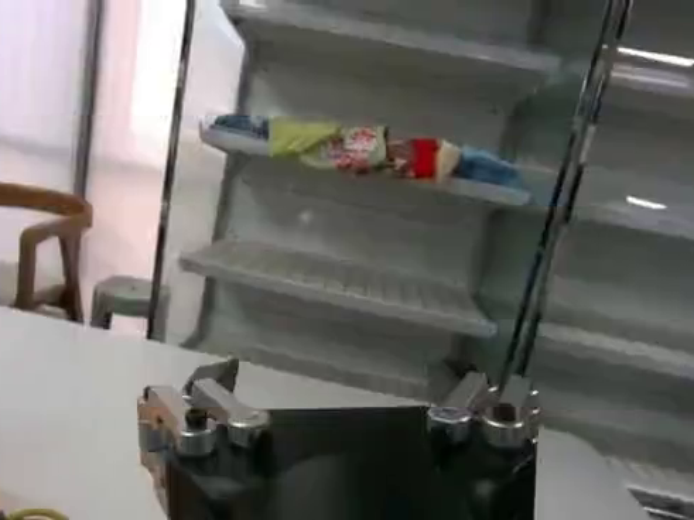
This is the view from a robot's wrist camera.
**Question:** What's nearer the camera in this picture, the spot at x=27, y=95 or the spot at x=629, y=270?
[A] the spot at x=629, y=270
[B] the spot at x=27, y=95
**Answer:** [A] the spot at x=629, y=270

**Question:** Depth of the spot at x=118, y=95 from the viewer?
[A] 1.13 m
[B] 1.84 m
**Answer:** [B] 1.84 m

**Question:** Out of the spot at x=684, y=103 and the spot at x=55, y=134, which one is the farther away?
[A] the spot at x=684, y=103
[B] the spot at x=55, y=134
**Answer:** [B] the spot at x=55, y=134

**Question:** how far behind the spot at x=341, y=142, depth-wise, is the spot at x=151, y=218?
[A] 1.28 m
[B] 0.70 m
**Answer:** [B] 0.70 m

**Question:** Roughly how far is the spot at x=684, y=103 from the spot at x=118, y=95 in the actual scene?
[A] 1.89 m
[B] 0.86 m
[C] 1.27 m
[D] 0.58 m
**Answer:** [A] 1.89 m

